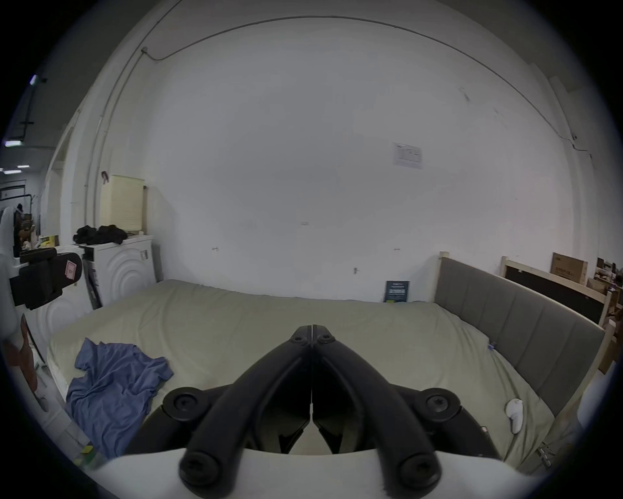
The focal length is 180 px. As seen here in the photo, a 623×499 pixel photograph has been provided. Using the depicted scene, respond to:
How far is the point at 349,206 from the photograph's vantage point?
111.5 centimetres

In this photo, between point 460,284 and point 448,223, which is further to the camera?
point 448,223

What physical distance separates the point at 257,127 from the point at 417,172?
114.6 centimetres

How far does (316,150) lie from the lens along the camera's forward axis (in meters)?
1.074

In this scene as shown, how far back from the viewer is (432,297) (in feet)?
3.635

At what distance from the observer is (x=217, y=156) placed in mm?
1111

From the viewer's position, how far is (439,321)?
767mm

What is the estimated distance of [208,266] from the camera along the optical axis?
123.2 cm

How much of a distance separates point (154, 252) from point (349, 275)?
5.492ft

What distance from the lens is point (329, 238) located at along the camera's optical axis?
115.0 centimetres

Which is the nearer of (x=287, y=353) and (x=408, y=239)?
(x=287, y=353)

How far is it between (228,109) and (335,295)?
160.2 cm

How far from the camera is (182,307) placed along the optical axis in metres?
0.802

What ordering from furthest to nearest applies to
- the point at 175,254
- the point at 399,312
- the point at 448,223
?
the point at 175,254 → the point at 448,223 → the point at 399,312

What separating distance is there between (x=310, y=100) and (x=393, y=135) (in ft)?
2.052

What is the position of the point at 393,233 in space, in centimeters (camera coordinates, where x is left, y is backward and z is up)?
(-52.9, -112.1, 10.4)

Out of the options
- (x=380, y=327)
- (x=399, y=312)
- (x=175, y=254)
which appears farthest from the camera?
(x=175, y=254)

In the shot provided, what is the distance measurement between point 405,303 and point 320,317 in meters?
0.607

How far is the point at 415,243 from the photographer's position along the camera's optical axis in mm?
1117

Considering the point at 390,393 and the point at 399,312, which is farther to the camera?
the point at 399,312

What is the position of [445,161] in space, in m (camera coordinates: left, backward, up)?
(-0.977, -1.015, 0.641)

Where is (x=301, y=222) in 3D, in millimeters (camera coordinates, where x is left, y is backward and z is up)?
(66, -1147, 170)

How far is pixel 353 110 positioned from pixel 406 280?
123.6 cm
